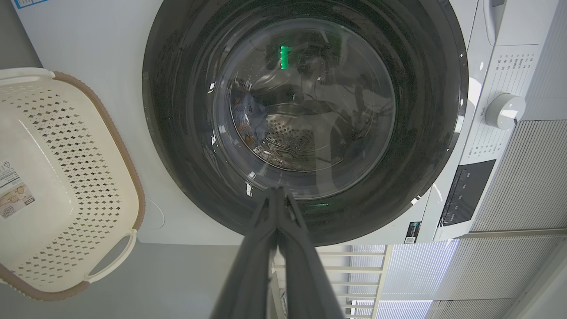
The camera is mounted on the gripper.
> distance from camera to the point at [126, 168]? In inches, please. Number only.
15.0
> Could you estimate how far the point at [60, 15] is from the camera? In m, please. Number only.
0.290
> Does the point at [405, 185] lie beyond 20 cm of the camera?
Yes
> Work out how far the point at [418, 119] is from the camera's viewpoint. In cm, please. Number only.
31.1
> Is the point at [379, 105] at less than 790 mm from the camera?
Yes
